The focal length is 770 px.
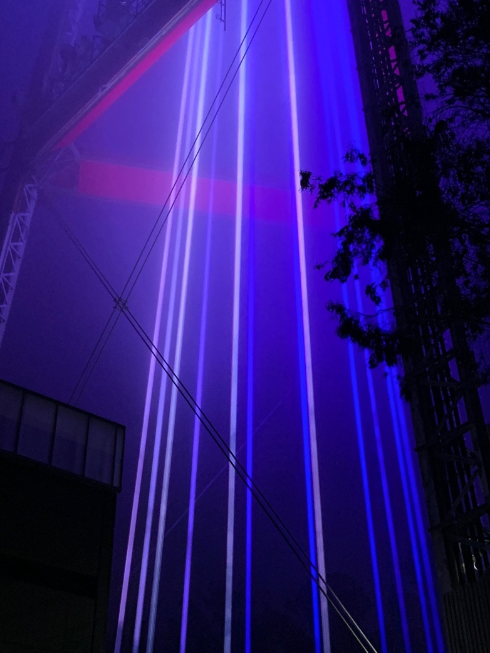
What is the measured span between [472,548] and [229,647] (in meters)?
56.0

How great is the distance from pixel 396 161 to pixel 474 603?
8.99 metres

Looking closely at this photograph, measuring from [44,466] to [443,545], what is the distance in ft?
37.5

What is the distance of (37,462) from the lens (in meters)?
22.0

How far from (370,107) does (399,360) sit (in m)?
10.5

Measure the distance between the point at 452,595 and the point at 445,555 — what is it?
35.4 inches

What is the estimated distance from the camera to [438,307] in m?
15.2

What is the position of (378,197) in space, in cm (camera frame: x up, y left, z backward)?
(215, -225, -1333)

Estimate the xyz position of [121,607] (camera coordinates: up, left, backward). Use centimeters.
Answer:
(-2352, 1026, -6290)

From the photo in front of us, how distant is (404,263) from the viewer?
14008 mm

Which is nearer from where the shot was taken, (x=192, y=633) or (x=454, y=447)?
(x=454, y=447)

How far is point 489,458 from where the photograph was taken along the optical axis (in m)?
16.6

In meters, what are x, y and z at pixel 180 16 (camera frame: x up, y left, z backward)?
(13.38, 2.83, -34.47)

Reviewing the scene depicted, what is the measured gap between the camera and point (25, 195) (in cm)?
3912

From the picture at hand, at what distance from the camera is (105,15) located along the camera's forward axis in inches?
1441

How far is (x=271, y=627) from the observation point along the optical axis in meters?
70.7

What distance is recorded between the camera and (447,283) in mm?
12415

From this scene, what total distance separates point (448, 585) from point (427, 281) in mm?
6644

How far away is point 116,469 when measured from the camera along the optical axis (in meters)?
23.9
